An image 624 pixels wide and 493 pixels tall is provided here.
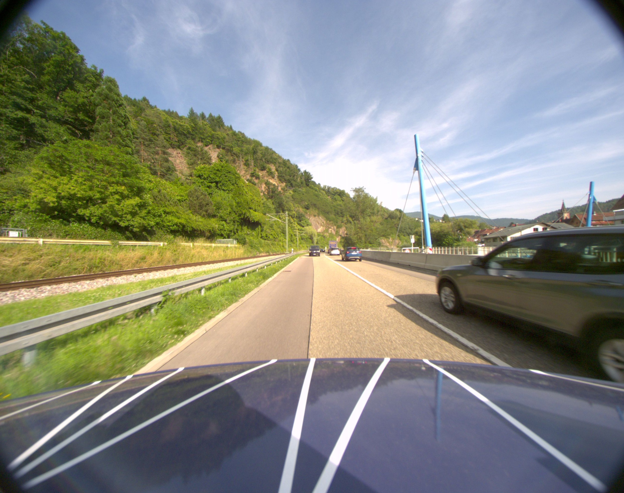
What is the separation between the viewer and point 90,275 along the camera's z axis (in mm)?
13315

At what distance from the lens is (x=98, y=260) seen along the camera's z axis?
13.9m

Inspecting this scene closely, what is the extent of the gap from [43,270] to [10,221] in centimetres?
1047

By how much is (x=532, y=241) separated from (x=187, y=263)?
10159cm

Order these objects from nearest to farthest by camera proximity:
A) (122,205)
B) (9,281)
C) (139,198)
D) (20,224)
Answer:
(9,281) < (20,224) < (122,205) < (139,198)

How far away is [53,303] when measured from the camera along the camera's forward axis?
649 cm

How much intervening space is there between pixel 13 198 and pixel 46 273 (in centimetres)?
1087

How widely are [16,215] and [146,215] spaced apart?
8.69 metres

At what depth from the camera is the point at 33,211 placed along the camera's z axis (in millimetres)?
14818

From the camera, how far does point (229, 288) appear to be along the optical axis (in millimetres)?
7891

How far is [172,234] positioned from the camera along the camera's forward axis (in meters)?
25.9

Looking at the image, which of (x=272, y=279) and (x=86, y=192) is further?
(x=86, y=192)

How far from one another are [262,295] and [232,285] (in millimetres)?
1334

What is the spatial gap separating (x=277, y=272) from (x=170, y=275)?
6.74 m

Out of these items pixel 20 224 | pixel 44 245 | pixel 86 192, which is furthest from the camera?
pixel 86 192

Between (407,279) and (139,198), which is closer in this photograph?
(407,279)

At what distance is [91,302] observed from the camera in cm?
613

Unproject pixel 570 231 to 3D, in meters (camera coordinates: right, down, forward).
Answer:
(86.76, -5.85, 73.74)

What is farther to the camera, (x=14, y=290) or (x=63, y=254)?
(x=63, y=254)

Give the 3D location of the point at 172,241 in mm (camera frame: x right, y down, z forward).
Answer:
(-16698, -899, 25944)

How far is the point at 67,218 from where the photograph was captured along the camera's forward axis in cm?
1727

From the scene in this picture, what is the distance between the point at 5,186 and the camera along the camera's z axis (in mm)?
16250

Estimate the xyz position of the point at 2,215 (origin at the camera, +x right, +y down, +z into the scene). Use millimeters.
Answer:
(-22727, -2417, 16032)
